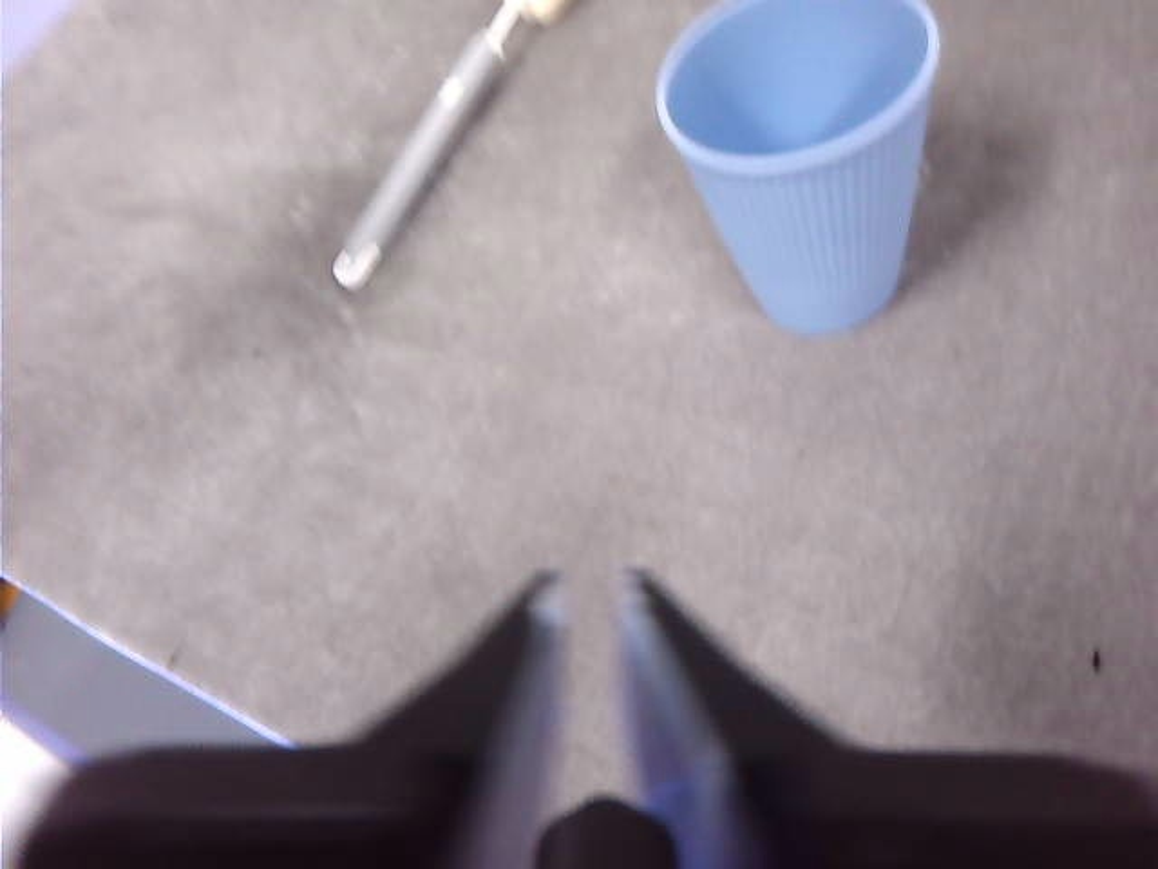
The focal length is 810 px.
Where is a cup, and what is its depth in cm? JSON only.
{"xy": [815, 172], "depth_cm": 23.7}
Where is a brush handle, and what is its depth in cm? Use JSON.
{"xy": [426, 152], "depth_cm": 45.2}
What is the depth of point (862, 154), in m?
0.234
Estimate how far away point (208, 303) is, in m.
0.467
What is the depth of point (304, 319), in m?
0.433
